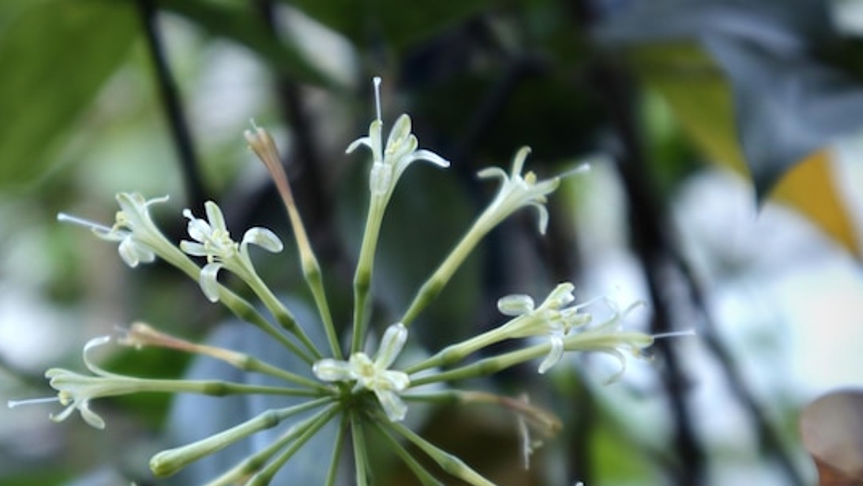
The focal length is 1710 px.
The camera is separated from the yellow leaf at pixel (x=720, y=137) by 33.0 cm.
